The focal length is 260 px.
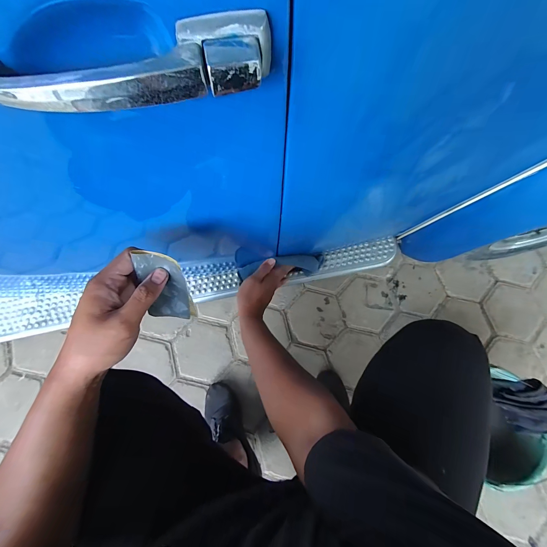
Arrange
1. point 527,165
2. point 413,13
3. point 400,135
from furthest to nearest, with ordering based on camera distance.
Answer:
1. point 527,165
2. point 400,135
3. point 413,13

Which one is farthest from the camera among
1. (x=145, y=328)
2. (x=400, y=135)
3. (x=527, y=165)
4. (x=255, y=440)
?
(x=145, y=328)

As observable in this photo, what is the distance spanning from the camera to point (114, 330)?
0.275 metres

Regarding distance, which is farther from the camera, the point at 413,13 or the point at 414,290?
the point at 414,290

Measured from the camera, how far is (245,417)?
82.7 centimetres

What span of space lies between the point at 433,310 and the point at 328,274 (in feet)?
1.664

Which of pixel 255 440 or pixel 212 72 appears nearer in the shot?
pixel 212 72

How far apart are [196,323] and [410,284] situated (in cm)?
80.5

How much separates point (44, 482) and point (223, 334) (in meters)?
0.627

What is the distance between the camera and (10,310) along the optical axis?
2.216 feet

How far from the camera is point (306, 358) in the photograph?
0.887 meters

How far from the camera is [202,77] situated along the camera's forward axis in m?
0.150

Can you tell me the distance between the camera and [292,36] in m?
0.169

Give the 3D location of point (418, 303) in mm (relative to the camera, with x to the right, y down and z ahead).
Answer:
(535, 112, 942)

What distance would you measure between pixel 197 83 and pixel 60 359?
1.021ft

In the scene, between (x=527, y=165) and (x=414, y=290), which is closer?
(x=527, y=165)

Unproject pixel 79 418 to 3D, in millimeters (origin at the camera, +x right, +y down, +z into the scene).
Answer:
(-225, 169, 297)

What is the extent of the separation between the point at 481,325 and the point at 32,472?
3.931ft

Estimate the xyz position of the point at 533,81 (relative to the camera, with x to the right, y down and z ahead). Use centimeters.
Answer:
(24.9, -18.4, 24.5)

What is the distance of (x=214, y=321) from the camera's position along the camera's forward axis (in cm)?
91.3

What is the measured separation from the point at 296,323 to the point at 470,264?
0.722 meters

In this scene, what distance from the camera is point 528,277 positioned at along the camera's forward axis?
37.73 inches

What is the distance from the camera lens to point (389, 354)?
1.611ft
